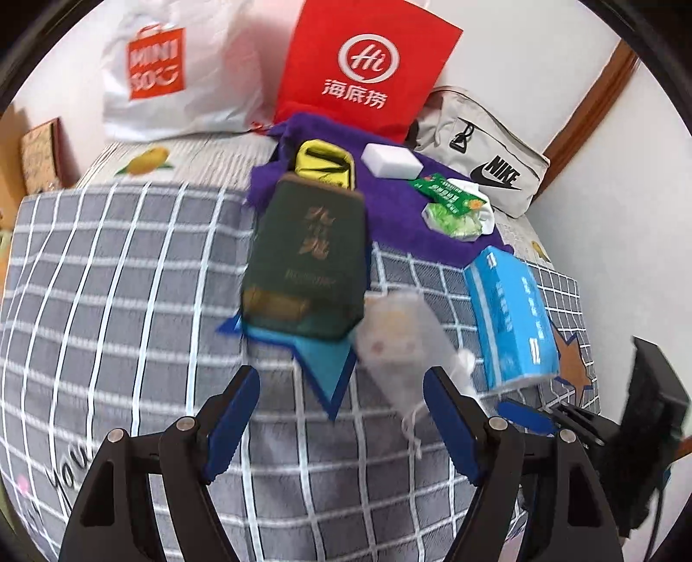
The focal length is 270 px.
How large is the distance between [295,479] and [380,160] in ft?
1.231

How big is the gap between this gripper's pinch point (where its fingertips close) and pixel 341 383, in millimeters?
75

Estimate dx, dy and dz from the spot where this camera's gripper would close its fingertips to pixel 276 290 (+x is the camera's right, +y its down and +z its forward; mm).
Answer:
(-38, -40, 22)

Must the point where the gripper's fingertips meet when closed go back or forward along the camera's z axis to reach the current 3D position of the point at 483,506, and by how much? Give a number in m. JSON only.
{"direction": "back", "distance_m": 0.090}

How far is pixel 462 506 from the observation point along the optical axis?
6.74 inches

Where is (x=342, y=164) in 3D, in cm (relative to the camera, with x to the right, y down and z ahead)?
(0.1, -17.3, 30.7)

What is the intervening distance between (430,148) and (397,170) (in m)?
0.142

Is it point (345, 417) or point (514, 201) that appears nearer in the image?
point (345, 417)

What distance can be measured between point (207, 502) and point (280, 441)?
0.418 ft

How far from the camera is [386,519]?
5.96 inches

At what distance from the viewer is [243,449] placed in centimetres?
14.4

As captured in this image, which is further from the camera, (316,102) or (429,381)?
(316,102)

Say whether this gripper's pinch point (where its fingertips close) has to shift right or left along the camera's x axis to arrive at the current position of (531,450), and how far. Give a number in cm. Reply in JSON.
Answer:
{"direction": "right", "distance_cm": 6.1}

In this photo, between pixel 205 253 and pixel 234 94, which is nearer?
pixel 205 253

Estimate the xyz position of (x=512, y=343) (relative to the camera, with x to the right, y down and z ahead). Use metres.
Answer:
(0.168, 0.042, 0.220)

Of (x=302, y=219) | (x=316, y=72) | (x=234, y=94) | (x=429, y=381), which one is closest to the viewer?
(x=429, y=381)

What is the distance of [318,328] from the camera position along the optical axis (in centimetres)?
19.2

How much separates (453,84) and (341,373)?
22.72 inches

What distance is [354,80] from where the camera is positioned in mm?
292

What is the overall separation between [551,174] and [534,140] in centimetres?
11.5

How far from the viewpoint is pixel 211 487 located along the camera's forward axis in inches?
5.10

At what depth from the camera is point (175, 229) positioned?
205 millimetres

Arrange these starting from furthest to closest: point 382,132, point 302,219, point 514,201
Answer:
1. point 514,201
2. point 382,132
3. point 302,219

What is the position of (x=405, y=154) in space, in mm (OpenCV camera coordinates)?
(98, -224, 357)

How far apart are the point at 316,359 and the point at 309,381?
0.019m

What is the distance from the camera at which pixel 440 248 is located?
0.289m

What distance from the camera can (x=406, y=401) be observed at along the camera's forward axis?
0.675 feet
